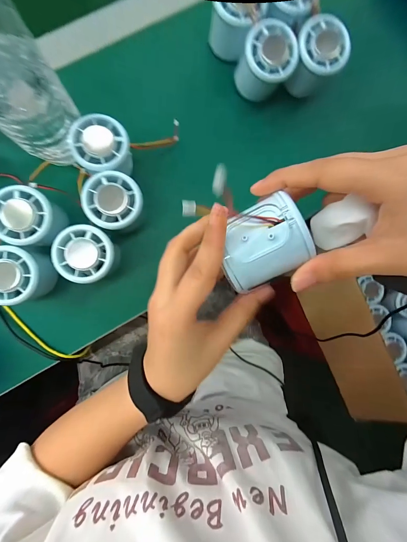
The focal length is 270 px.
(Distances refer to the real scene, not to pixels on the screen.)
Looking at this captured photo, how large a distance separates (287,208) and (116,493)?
253mm

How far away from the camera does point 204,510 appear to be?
204mm

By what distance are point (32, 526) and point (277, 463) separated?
0.204 m

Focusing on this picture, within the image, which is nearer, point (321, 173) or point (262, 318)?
point (321, 173)

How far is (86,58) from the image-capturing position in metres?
0.320

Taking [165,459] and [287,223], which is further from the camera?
[165,459]

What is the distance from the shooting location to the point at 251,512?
18.8cm

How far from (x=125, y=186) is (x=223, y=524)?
0.960 ft

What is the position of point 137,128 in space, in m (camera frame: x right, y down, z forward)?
(-0.095, -0.204, 0.388)

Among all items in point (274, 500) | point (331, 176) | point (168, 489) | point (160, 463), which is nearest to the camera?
point (331, 176)

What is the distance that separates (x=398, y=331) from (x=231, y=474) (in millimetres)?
476

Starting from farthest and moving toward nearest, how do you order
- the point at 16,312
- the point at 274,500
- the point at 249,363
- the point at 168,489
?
the point at 249,363, the point at 16,312, the point at 168,489, the point at 274,500

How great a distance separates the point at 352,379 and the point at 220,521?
402mm

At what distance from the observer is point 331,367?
0.526 meters

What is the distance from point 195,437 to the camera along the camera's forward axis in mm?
263

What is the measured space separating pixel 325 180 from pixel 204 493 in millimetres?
248

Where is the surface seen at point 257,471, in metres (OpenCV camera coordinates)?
(0.043, 0.161, 0.217)

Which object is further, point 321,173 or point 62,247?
point 62,247

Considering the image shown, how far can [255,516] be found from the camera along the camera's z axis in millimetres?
186

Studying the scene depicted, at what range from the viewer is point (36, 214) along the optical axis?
0.850 ft

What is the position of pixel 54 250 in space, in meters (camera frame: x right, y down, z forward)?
(-0.145, -0.020, 0.264)

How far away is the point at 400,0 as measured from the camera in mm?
382

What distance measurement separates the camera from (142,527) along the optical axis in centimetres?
19.4
